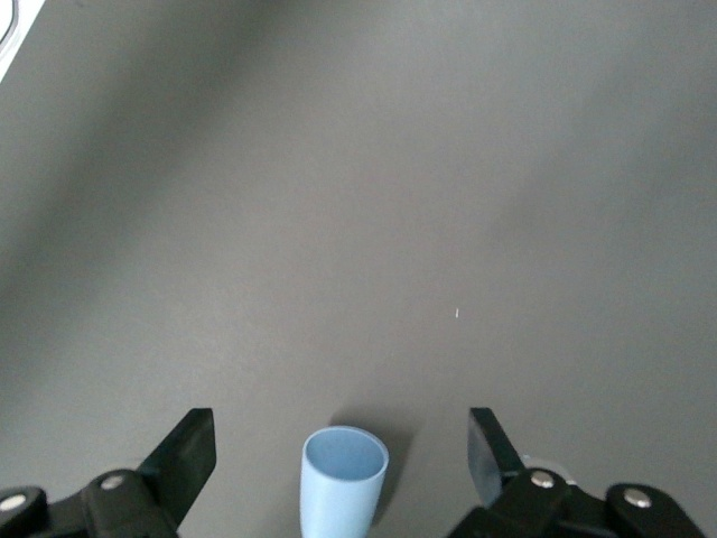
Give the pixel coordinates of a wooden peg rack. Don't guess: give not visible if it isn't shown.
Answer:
not visible
Does this frame include the cup?
Answer:
Yes
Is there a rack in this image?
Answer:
No
